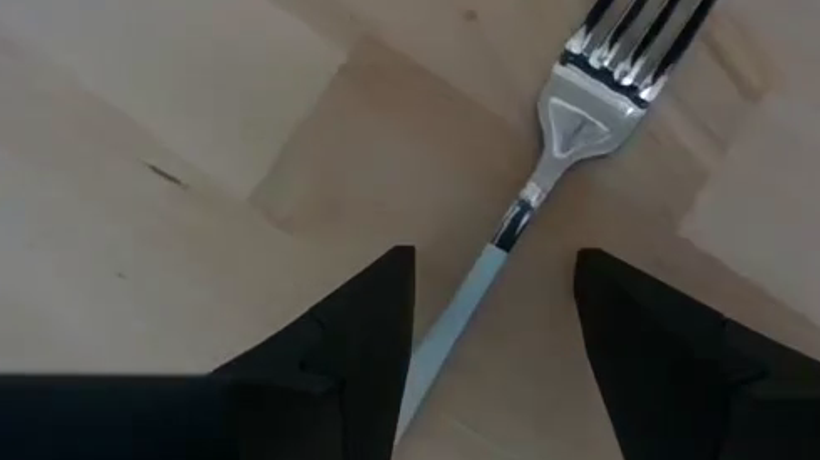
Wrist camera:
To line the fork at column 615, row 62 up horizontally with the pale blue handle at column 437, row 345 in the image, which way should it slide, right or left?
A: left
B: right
A
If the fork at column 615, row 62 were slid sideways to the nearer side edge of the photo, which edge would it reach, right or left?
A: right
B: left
A
